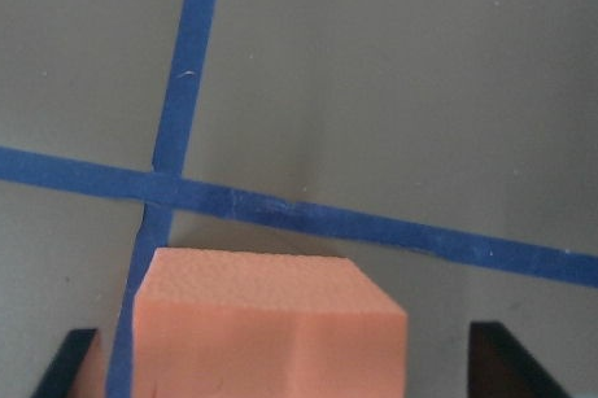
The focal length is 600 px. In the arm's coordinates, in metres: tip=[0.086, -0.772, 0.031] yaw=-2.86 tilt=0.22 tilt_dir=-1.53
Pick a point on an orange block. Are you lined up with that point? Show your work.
Orange block: at (252, 341)
Going straight down, the gripper lands at: (281, 339)
Offset right in the picture ≈ -0.010 m
Offset up in the picture ≈ 0.008 m
Picture right, in the arm's axes = (cos(yaw), sin(yaw)) = (cos(-2.86), sin(-2.86)) = (-0.961, -0.278)
Picture up, in the arm's axes = (-sin(yaw), cos(yaw)) = (0.278, -0.961)
Move = offset right × picture right + offset up × picture up = -0.010 × (-0.961, -0.278) + 0.008 × (0.278, -0.961) = (0.012, -0.005) m
Goal = tip + move = (0.086, -0.772) + (0.012, -0.005) = (0.098, -0.777) m
Distance to move = √(0.012² + (-0.005)²) = 0.013 m
Lined up (within 0.02 m)? 0.013 < 0.02, so yes
